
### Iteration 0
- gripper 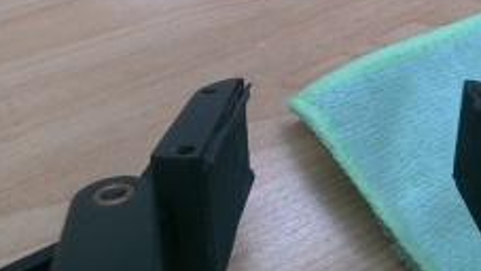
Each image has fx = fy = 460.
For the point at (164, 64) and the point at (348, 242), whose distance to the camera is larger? The point at (164, 64) is further.
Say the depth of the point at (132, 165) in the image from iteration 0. Maybe 145 millimetres.
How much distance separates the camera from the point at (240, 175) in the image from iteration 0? The depth is 99 millimetres.

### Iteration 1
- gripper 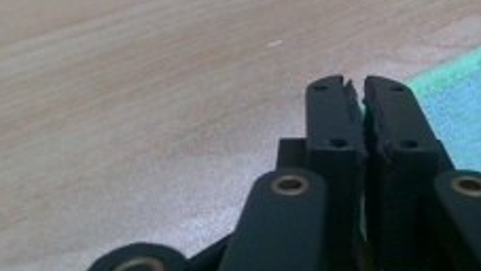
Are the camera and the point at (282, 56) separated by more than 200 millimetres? no
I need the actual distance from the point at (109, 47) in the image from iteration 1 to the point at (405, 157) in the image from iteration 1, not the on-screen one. My estimate is 84 millimetres.

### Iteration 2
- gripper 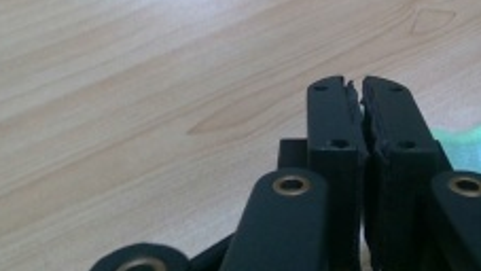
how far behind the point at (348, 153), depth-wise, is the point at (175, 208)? 112 millimetres farther.
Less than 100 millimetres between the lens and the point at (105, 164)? no
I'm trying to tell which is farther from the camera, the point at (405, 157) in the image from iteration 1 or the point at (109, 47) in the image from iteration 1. It's the point at (109, 47) in the image from iteration 1.

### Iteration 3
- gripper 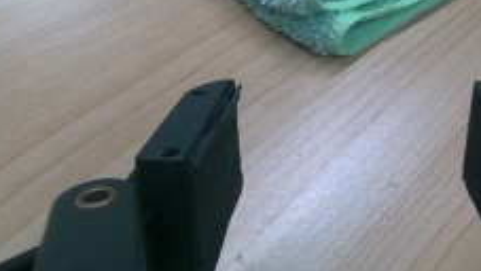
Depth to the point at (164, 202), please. The camera is 70 millimetres from the point at (164, 202).
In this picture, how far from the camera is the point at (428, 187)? Looks like 152 millimetres.
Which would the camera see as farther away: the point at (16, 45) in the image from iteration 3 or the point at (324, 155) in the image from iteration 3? Probably the point at (16, 45) in the image from iteration 3.
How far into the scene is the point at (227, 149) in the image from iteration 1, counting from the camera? It's about 113 millimetres away.
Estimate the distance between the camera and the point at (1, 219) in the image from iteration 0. Its depth is about 139 millimetres.
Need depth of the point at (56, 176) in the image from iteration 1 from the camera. 113 millimetres from the camera.
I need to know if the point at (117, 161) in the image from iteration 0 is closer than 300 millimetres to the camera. yes
